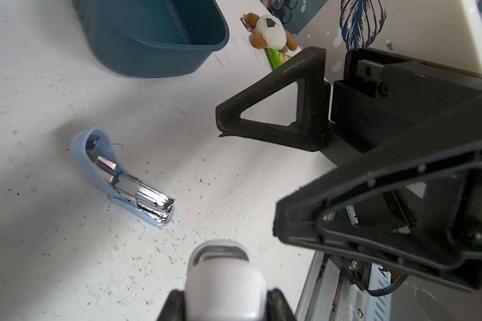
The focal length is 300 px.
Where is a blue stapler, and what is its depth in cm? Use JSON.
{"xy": [118, 179], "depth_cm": 25.2}
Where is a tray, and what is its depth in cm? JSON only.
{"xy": [123, 49], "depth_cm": 28.8}
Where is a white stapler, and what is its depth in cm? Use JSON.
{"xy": [224, 288], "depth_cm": 8.1}
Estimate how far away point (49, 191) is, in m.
0.233
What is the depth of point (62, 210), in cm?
23.3
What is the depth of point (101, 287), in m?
0.223
